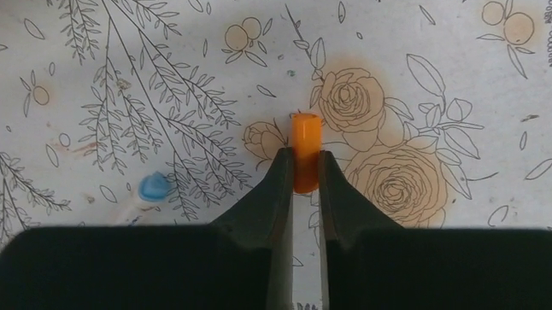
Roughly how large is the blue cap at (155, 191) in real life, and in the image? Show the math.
Physical size ≈ 1.3 cm
Endpoints: (147, 175), (160, 201)
Apparent size = √((160 − 147)² + (201 − 175)²) = 29 px
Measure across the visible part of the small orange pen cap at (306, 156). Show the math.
Physical size ≈ 3.2 cm
Endpoints: (306, 114), (306, 192)
Apparent size = 192 − 114 = 78 px
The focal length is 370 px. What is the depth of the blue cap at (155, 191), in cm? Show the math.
Distance = focal length × physical size ÷ apparent size = 370 × 1.3 ÷ 29 = 16.6 cm
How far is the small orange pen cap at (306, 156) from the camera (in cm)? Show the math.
Distance = focal length × physical size ÷ apparent size = 370 × 3.2 ÷ 78 = 15.2 cm
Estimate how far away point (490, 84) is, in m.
0.138
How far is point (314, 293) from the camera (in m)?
0.168
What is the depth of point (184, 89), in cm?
15.5
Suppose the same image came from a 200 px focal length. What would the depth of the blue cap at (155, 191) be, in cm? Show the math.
Distance = focal length × physical size ÷ apparent size = 200 × 1.3 ÷ 29 = 9.0 cm
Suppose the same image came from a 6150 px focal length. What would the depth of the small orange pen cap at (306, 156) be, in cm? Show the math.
Distance = focal length × physical size ÷ apparent size = 6150 × 3.2 ÷ 78 = 252.3 cm
